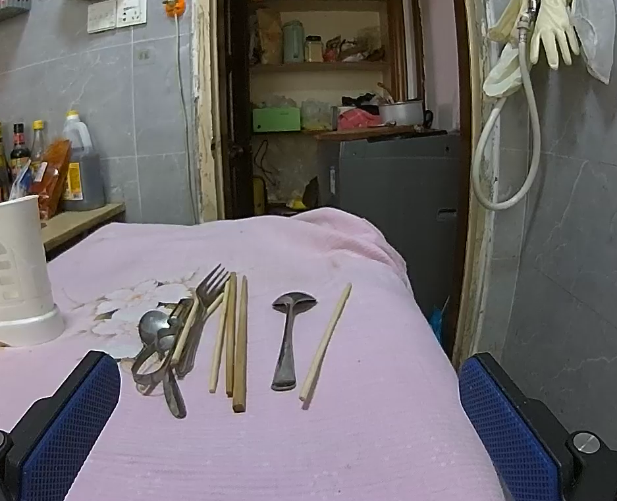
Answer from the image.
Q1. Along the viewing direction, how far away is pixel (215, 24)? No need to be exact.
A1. around 0.90 m

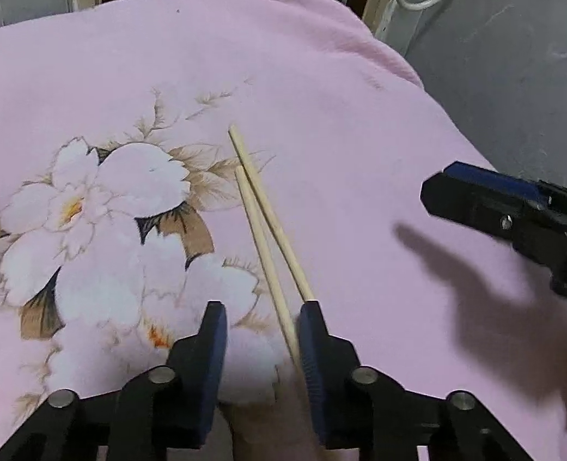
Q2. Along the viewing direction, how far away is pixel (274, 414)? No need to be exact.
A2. around 0.11 m

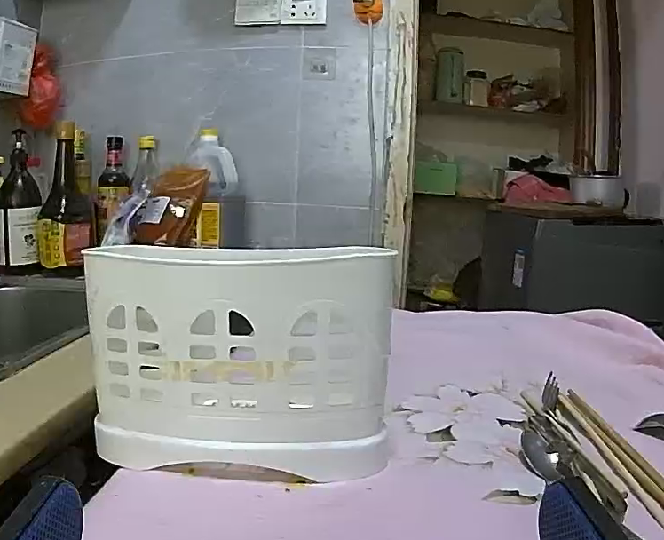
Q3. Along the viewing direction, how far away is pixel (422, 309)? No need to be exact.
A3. around 2.09 m

